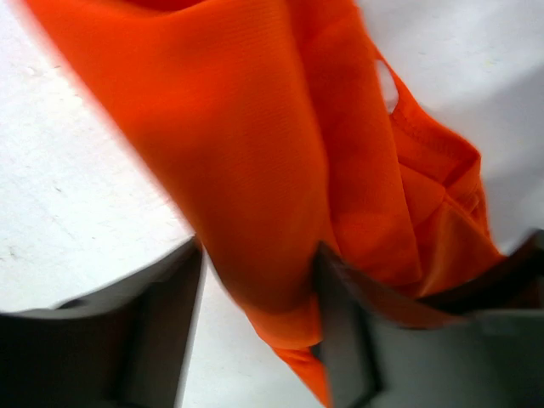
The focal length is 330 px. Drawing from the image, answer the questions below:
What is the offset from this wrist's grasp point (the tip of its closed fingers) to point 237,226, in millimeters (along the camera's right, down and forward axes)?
(-7, -10, -22)

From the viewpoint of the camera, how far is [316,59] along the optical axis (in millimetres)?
138

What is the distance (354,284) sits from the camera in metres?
0.092

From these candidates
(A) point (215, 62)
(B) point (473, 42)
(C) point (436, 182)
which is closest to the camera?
(A) point (215, 62)

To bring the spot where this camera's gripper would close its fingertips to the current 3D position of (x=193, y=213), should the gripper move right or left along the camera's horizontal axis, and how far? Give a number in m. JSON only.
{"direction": "left", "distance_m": 0.024}

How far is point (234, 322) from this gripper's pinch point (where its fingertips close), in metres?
0.092

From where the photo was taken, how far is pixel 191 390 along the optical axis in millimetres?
247

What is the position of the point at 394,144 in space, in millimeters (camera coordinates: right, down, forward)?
(60, -30, 161)

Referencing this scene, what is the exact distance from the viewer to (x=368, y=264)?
6.52 inches

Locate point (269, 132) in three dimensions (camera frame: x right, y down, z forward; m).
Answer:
(-0.001, -0.027, 0.121)

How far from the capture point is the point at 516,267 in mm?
130

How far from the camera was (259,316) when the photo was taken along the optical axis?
0.487 feet

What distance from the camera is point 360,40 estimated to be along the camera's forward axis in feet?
0.445

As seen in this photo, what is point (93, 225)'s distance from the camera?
0.175 metres

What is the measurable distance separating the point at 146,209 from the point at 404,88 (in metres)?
0.141

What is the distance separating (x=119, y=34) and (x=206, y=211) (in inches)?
2.68

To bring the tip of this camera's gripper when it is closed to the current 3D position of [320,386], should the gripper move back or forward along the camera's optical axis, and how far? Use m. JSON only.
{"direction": "forward", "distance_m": 0.051}

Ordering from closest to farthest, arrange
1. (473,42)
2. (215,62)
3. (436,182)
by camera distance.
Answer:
(215,62) → (473,42) → (436,182)

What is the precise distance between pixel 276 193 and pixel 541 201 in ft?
0.565

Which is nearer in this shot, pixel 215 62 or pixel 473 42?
pixel 215 62

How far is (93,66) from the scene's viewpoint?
12.1 centimetres

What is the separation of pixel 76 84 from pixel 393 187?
148 millimetres

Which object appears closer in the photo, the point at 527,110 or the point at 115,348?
the point at 115,348

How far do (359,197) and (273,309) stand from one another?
65 mm

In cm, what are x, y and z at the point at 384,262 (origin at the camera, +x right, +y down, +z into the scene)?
(5.7, 2.8, 16.6)

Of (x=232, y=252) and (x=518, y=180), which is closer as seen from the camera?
(x=232, y=252)
